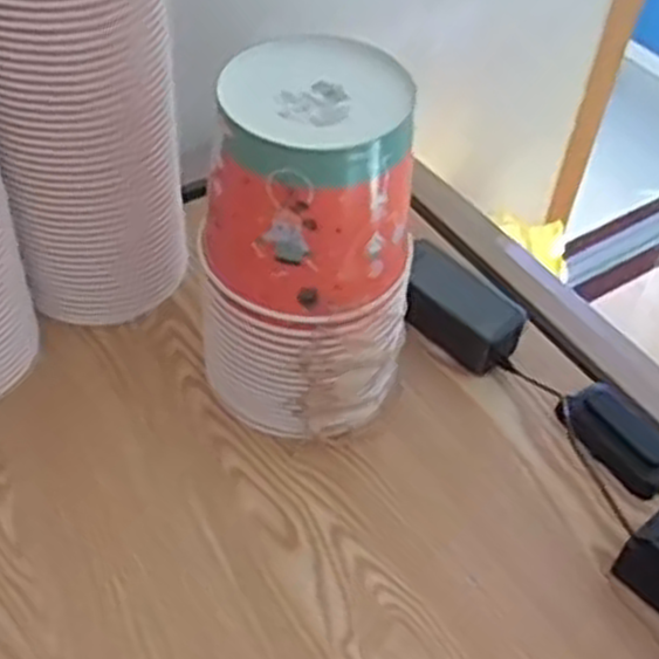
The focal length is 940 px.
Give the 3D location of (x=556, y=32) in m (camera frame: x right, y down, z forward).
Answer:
(0.358, -0.468, 1.560)

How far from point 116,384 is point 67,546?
165mm

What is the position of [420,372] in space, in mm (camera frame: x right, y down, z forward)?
(79, 38, 821)

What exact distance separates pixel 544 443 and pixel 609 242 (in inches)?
60.06

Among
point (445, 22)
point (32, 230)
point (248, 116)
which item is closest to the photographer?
point (248, 116)

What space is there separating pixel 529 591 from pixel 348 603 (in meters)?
0.14

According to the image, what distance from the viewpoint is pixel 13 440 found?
0.75 metres

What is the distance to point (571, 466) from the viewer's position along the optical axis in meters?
0.77

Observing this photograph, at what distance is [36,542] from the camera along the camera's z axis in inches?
27.25

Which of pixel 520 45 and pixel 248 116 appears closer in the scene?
pixel 248 116

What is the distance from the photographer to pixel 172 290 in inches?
34.76

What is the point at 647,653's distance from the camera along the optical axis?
667mm

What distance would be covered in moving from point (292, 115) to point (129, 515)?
0.33 m

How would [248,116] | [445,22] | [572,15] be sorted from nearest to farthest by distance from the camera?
[248,116] → [572,15] → [445,22]

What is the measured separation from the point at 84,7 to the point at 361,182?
237 millimetres

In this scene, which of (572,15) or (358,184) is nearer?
(358,184)

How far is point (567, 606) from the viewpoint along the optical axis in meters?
0.69

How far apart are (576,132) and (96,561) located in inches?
48.02

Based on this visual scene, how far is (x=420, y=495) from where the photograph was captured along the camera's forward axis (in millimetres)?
747

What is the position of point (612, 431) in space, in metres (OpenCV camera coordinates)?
(0.229, 0.084, 0.773)

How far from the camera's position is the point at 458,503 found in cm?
74.4

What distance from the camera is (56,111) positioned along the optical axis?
0.72m

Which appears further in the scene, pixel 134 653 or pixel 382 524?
pixel 382 524
